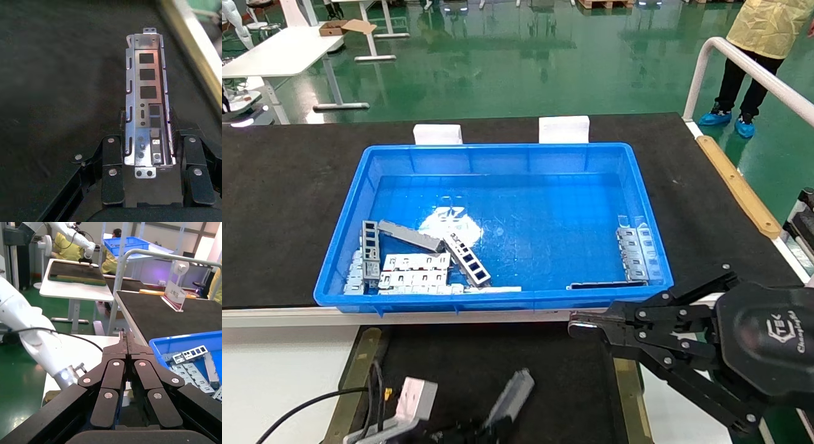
Question: Calculate the distance from pixel (196, 192) to pixel (17, 185). Measure in cm. Number only.
Answer: 14.9

Question: What depth would a depth sensor at the camera report for pixel (1, 177) in cm? Number only.
Answer: 17.3

Question: distance from camera to pixel (17, 185) in cm? Number only.
Answer: 17.6

